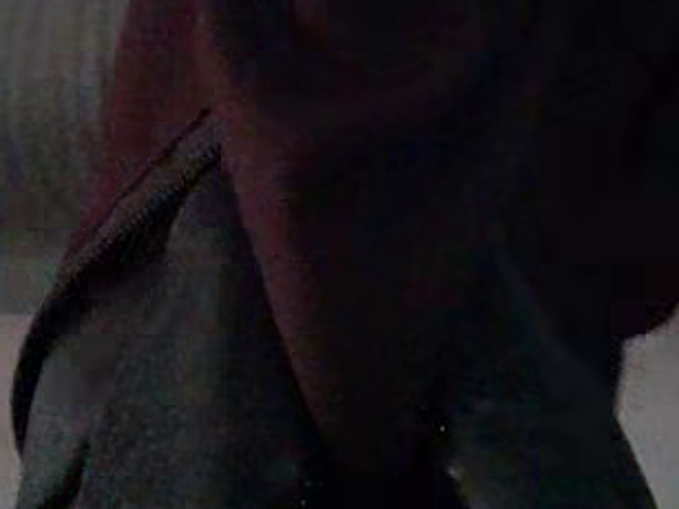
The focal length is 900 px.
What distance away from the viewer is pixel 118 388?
0.202 ft

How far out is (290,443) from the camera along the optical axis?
0.06m

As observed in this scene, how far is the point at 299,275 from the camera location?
60 millimetres

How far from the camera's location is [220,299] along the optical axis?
2.41 inches

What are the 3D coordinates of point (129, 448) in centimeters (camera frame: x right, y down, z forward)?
(-1.4, 1.2, 5.8)

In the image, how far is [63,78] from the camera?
496 mm

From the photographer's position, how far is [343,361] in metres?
0.06

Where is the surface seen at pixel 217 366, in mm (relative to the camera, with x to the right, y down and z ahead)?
(-8, 7, 58)

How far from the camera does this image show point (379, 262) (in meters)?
0.06

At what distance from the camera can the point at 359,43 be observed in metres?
0.06

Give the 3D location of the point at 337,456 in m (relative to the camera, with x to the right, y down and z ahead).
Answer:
(0.000, 0.014, 0.062)

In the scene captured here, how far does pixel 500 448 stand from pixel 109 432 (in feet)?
0.08

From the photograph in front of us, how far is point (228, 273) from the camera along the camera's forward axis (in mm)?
63
